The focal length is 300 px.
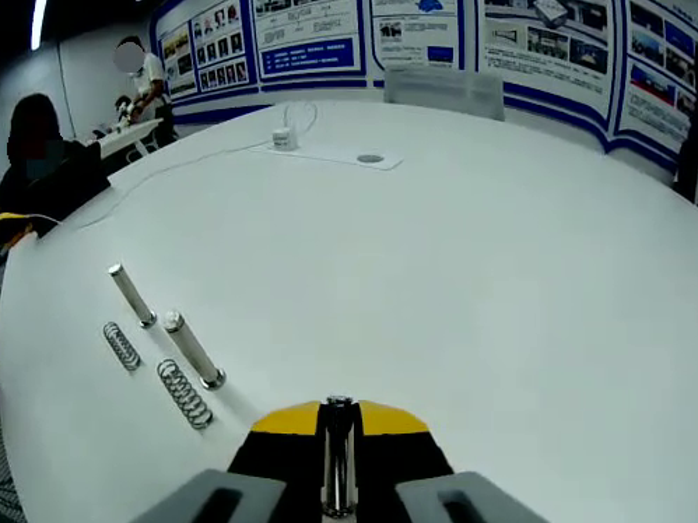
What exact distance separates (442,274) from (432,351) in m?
0.075

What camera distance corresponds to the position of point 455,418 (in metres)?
0.136

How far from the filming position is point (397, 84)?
0.901m

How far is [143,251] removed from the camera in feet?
0.917

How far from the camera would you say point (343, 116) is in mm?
737

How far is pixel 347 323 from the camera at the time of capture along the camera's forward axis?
195mm

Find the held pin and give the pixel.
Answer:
(337, 471)

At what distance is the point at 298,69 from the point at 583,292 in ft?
8.949

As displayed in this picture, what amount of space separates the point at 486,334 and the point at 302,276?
0.477 ft

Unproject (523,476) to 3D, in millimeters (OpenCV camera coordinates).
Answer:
(92, 111, 102)

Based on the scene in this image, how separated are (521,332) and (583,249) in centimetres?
16.4

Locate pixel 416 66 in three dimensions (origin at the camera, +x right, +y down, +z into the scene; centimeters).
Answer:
(24.0, -68.9, 85.6)

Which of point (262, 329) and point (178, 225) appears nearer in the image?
point (262, 329)

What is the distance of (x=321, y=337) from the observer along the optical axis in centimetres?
18.6

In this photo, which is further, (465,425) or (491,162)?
(491,162)

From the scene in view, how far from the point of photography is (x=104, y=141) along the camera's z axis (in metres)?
1.577

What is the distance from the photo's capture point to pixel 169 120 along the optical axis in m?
1.948

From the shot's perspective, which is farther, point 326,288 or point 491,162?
point 491,162
